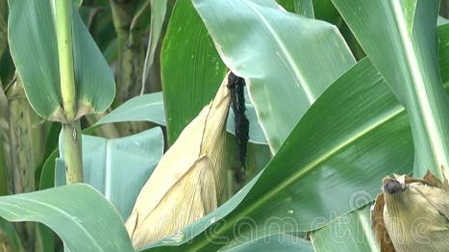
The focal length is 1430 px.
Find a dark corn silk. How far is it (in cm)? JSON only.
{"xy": [239, 114], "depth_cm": 116.8}
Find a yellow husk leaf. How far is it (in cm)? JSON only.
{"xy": [152, 224], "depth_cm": 111.4}
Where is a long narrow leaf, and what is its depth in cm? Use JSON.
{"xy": [296, 181], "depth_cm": 110.6}
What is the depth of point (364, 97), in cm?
112.4
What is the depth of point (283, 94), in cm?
115.6
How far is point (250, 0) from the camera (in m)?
1.208
